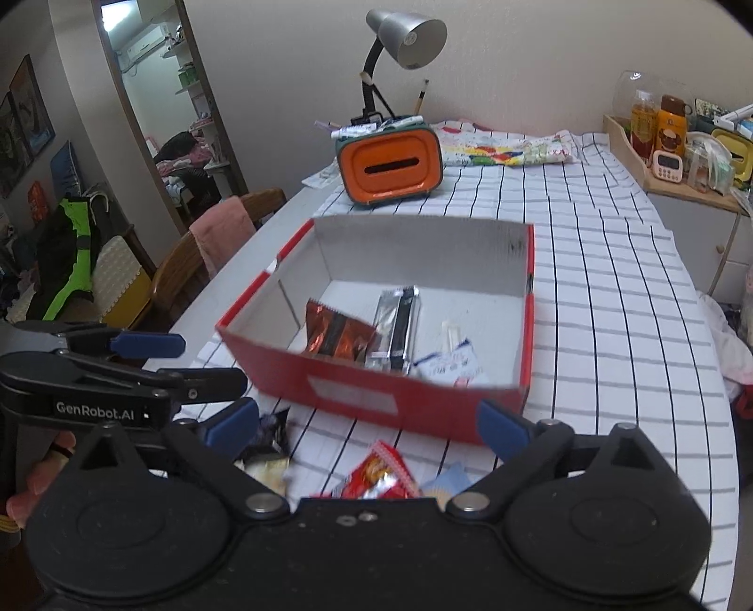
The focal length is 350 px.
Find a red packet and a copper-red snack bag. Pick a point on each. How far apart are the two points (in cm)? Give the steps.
Red packet: pixel (379, 475), depth ≈ 25.2 cm
Copper-red snack bag: pixel (337, 336), depth ≈ 35.3 cm
Gap across the image ≈ 11.0 cm
Depth gap = 35.3 - 25.2 = 10.1 cm
Straight-line distance = √(gap across the image² + depth gap²) = √(11.0² + 10.1²) = 14.9 cm
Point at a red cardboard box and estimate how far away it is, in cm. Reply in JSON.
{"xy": [376, 392], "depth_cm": 27.3}
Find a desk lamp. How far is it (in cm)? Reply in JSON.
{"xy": [406, 33], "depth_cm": 50.7}
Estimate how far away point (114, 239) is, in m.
1.515
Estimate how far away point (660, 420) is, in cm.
25.2
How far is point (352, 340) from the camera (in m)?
0.354
